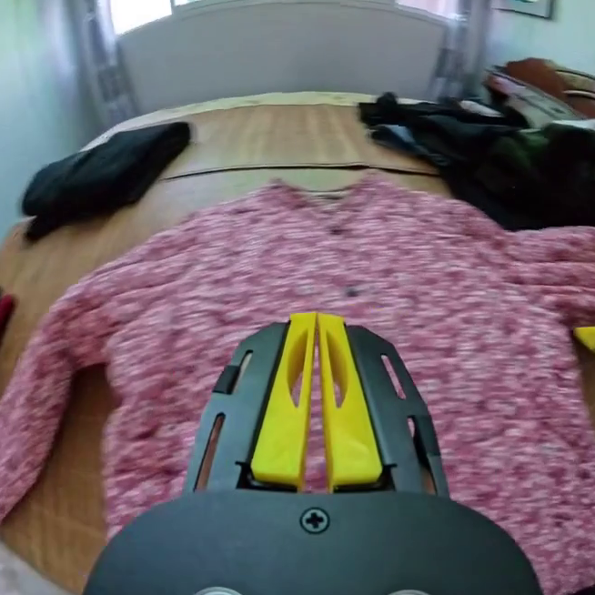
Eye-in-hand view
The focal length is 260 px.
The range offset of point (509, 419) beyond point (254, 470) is 0.122 metres.
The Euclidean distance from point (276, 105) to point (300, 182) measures 0.699 metres.
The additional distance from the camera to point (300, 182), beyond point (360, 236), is 0.133 metres.
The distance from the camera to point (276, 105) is 0.896 metres.
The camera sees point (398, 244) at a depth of 0.329 metres.
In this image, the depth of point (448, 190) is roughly 0.483 metres.
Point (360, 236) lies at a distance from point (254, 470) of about 0.338 metres.
